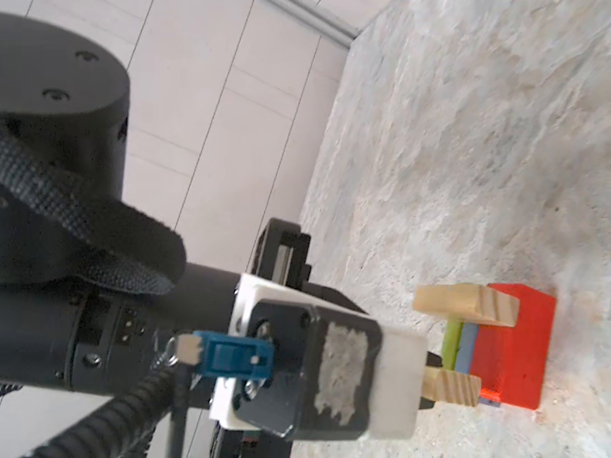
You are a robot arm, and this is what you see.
Measured in 3D, the distance from pixel (x=464, y=259) to pixel (x=427, y=186) is 105 millimeters.
Measured from the camera, the closer of pixel (x=154, y=119) and pixel (x=544, y=181) is pixel (x=544, y=181).
From the viewpoint, pixel (x=495, y=414) is farther than pixel (x=120, y=383) by approximately 74 millimeters.
For pixel (x=427, y=186) versus pixel (x=464, y=259), closer to the camera is pixel (x=464, y=259).
From where the picture was taken, pixel (x=458, y=143) is about 404 millimeters away.
The actual distance between pixel (x=120, y=383) and pixel (x=544, y=181) is close to 252 millimeters.
